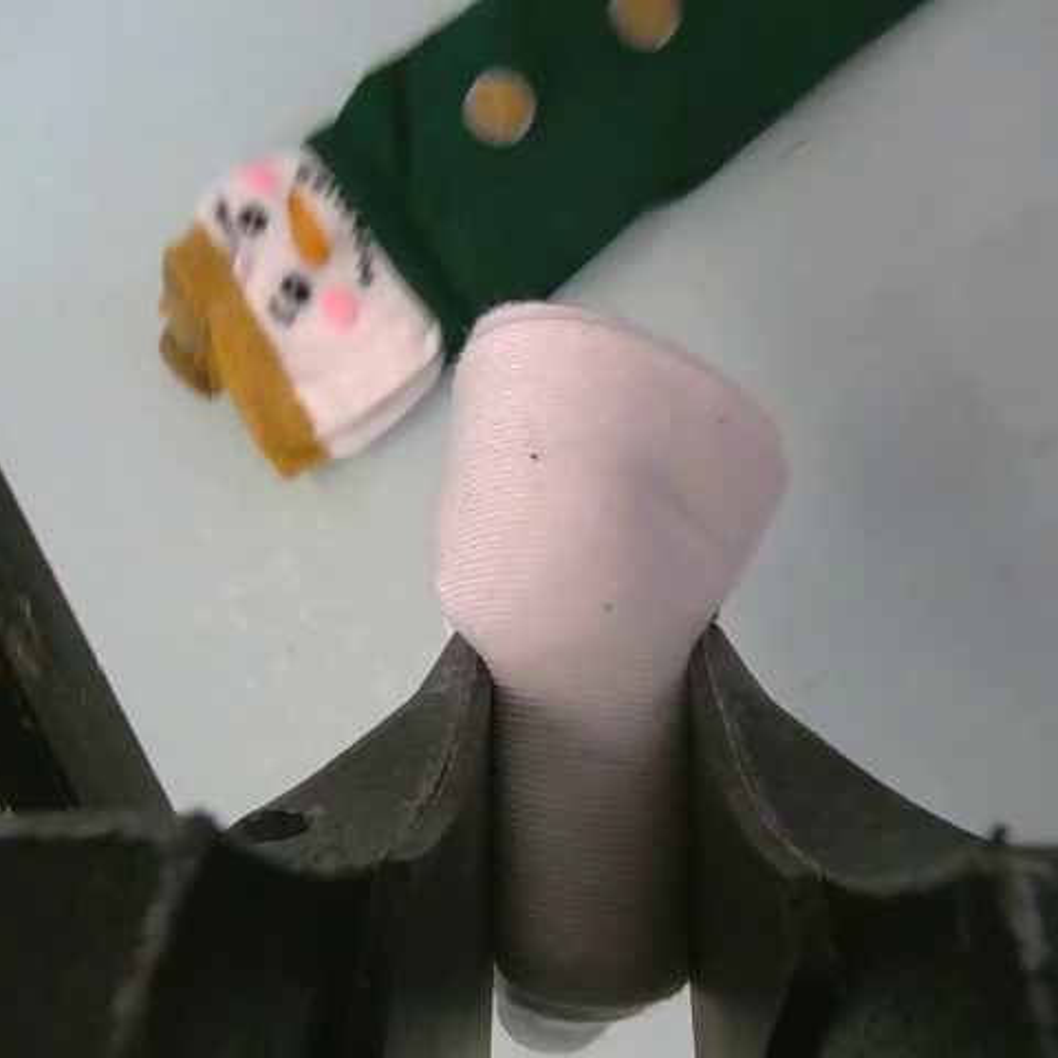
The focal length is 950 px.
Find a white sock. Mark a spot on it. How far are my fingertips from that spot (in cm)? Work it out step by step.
Where the fingertips would meet: at (597, 637), depth: about 14.9 cm
White sock: at (616, 479), depth: about 12.0 cm
Forward = object depth - fingertip depth = 12.0 - 14.9 = -2.9 cm
Right of the fingertips: about 0.3 cm
Down from the fingertips: about -2.3 cm
Distance = sqrt(forward^2 + right^2 + down^2) = sqrt((-2.9)^2 + 0.3^2 + (-2.3)^2) = 3.7 cm
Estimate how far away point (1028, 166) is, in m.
0.254
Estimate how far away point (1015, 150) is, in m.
0.255
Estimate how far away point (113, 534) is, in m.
0.263
